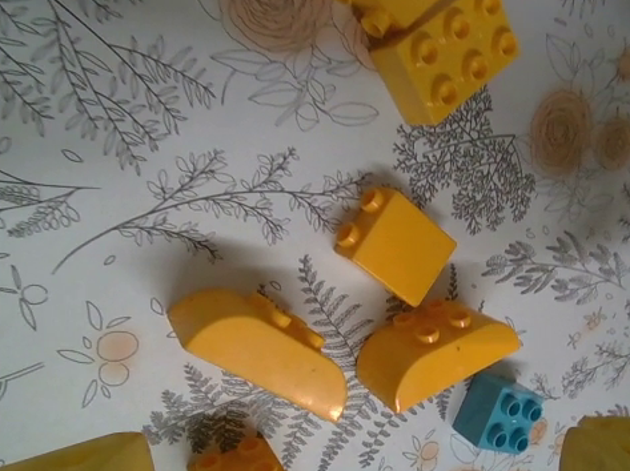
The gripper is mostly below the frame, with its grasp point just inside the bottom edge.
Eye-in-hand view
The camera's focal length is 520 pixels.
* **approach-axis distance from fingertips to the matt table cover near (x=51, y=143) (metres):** 0.082
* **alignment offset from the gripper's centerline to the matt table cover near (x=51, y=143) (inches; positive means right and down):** [-3.5, -1.5]
